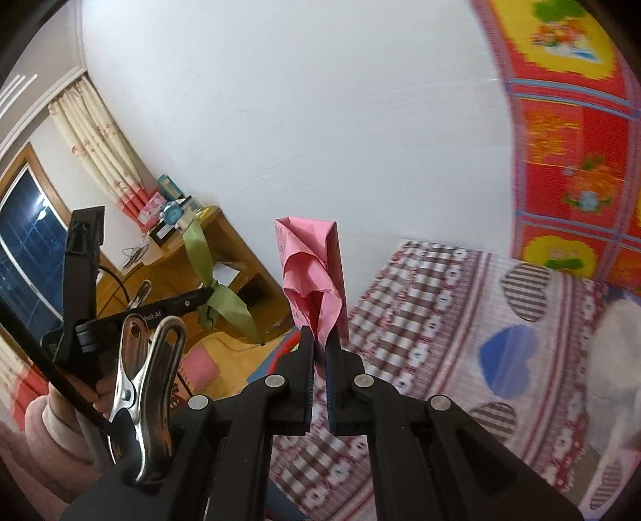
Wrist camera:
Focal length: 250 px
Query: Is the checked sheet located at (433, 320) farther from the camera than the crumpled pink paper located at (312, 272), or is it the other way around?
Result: The checked sheet is farther.
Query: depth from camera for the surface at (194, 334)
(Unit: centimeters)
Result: I'd say 166.7 cm.
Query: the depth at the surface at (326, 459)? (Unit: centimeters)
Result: Looks like 20.3 cm.
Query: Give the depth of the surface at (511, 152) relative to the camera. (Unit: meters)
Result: 0.169 m.
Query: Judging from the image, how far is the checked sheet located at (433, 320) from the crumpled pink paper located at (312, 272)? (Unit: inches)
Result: Roughly 8.5 in in a straight line.
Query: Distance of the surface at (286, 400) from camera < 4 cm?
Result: no
